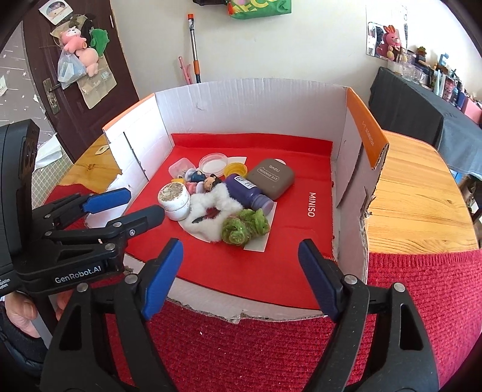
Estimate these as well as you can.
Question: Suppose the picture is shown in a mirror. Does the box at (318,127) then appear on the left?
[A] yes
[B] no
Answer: [A] yes

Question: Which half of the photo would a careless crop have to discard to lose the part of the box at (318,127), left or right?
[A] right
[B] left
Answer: [A] right

